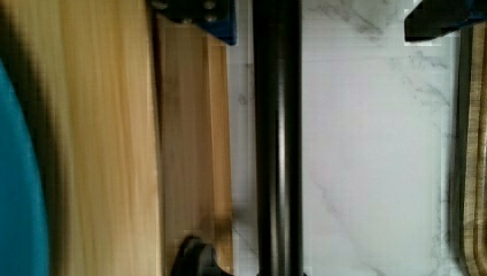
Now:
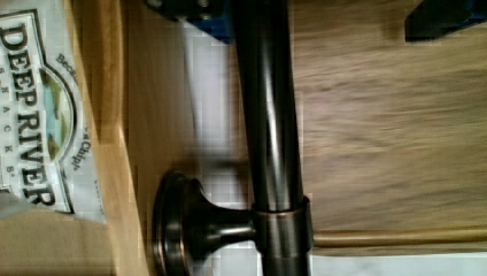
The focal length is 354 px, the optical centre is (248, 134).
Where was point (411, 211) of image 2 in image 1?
out of view
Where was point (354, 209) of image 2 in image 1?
out of view
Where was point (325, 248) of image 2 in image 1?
out of view
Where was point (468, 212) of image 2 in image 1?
out of view
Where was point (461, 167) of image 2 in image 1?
out of view
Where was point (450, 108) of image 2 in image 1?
out of view
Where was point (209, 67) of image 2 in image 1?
[437, 127]
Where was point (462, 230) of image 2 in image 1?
out of view
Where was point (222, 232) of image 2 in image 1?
out of view
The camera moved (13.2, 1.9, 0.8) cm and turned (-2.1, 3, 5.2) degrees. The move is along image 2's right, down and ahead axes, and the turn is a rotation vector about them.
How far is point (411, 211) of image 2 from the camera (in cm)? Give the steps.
Same point in image 1: out of view, so can't triangulate
Depth by eye: about 21.6 cm
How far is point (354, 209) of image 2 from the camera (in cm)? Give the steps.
Same point in image 1: out of view, so can't triangulate
Depth by eye: about 21.9 cm
